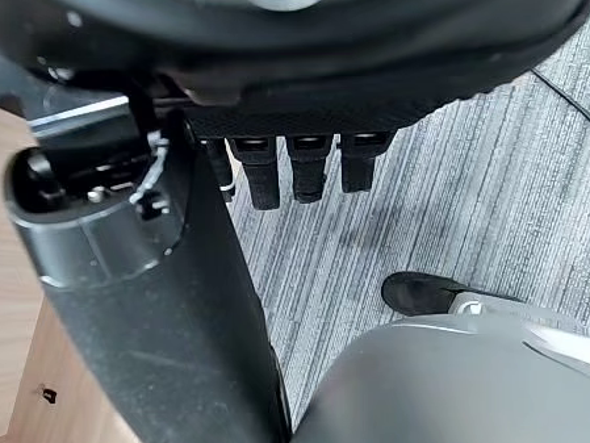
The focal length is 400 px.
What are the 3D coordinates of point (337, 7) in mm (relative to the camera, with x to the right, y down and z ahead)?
(5, -25, 49)

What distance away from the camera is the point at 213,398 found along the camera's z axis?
7.4 centimetres

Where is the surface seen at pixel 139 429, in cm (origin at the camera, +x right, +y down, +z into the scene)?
(-3.1, 4.2, 7.6)

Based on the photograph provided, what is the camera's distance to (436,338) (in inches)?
4.81

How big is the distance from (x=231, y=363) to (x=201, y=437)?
0.064 feet

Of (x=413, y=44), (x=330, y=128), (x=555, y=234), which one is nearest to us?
(x=413, y=44)

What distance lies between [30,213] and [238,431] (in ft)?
0.19

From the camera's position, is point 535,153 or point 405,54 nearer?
point 405,54

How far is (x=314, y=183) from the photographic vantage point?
0.14m

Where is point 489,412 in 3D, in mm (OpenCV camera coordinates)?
(45, 44, 94)

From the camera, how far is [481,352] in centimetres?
11.6

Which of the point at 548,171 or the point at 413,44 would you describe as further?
the point at 548,171

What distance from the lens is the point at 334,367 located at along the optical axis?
0.13m

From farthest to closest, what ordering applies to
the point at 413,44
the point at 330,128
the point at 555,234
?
the point at 555,234, the point at 330,128, the point at 413,44

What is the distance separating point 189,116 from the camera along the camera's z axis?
6.8cm

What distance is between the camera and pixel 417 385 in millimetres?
103

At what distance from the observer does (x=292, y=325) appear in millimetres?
673

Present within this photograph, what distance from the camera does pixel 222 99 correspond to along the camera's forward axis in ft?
0.21

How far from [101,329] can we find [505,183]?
0.61 meters

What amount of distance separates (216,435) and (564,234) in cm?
59.5

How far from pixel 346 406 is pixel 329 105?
7.7 centimetres

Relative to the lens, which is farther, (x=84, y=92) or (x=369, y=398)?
(x=369, y=398)

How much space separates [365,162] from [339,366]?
0.07 meters
